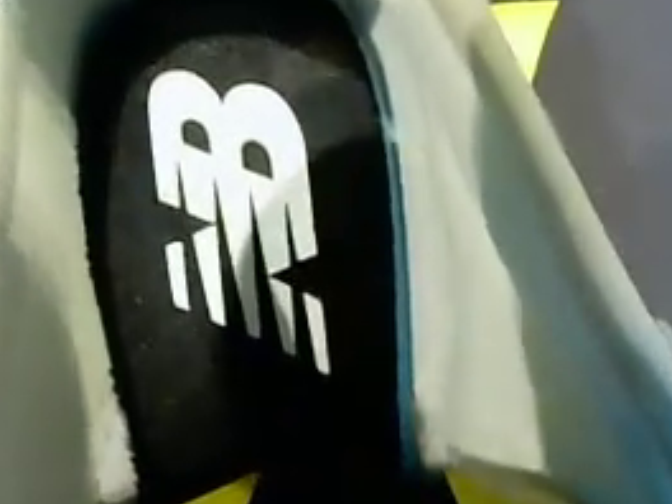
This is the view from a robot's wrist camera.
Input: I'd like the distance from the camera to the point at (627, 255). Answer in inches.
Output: Approx. 4.9in.
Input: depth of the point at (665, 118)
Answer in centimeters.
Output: Approx. 12.3cm.
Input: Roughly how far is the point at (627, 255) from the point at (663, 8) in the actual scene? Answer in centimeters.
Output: Approx. 7.5cm.
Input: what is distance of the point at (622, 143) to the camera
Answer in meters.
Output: Approx. 0.125m.
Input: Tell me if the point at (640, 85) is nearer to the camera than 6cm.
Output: Nope.
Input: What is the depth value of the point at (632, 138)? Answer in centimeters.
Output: Approx. 12.4cm.
